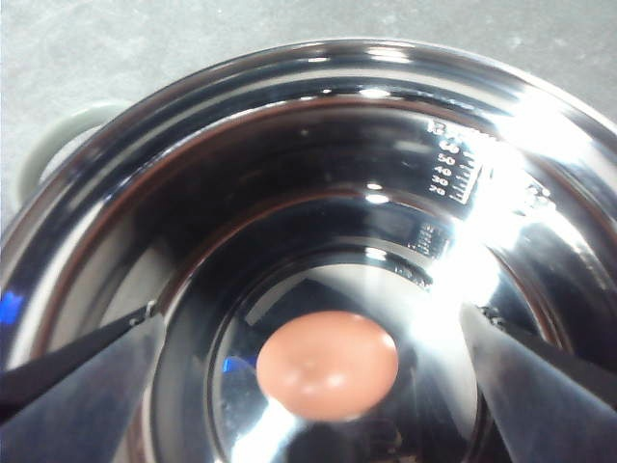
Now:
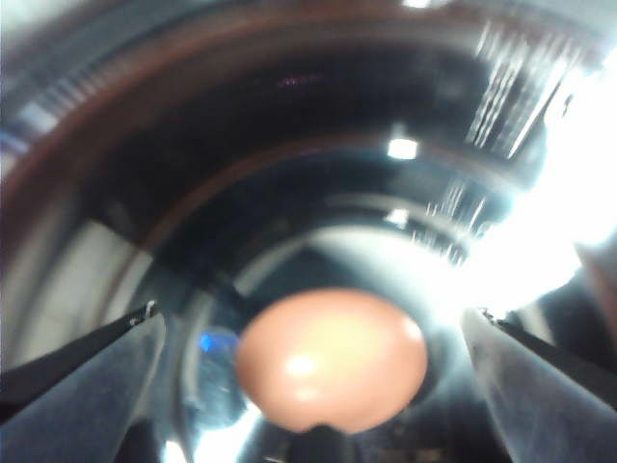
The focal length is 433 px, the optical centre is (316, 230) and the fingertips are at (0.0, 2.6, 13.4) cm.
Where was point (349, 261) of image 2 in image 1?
[341, 288]
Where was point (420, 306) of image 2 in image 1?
[397, 324]
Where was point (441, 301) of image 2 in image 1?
[412, 320]
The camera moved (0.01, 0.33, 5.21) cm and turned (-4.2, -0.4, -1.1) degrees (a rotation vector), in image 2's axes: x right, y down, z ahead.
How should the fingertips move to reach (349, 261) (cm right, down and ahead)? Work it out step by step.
In image 1: (341, 288)
Lens distortion: small
Without the rotation = (341, 288) rotated by (4.2, 0.4, 1.1) degrees = (343, 256)
Parallax in x = 343 − 349 = -6 px, too small to triangulate
Depth by eye ≈ 20.2 cm
Right of the camera = (x − centre x) × depth ÷ focal length = (349 − 316) × 20.2 ÷ 433 = 1.5 cm
Down from the camera = (y − centre y) × depth ÷ focal length = (261 − 230) × 20.2 ÷ 433 = 1.4 cm
Offset = (right, down, depth) − fingertips = (1.5, 1.4, 20.2) − (0.0, 2.6, 13.4) = (1.5, -1.2, 6.8) cm
Between the fingers? no
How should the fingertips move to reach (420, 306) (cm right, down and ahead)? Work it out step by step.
In image 1: (397, 324)
Lens distortion: small
Without the rotation = (397, 324) rotated by (4.2, 0.4, 1.1) degrees = (398, 293)
Parallax in x = 398 − 420 = -22 px
Pixels from centre = 398 − 316 = 82 px
Depth = (focal length × move right − pixels from centre × move ahead) ÷ parallax = (433 × 0.01 − 82 × 5.21) ÷ (-22) = (4.33 − 427.22) ÷ (-22) = -422.89 ÷ (-22) = 19.2 cm
Right of the camera = (x − centre x) × depth ÷ focal length = (420 − 316) × 19.2 ÷ 433 = 4.6 cm
Down from the camera = (y − centre y) × depth ÷ focal length = (306 − 230) × 19.2 ÷ 433 = 3.4 cm
Offset = (right, down, depth) − fingertips = (4.6, 3.4, 19.2) − (0.0, 2.6, 13.4) = (4.6, 0.8, 5.8) cm
Between the fingers? no
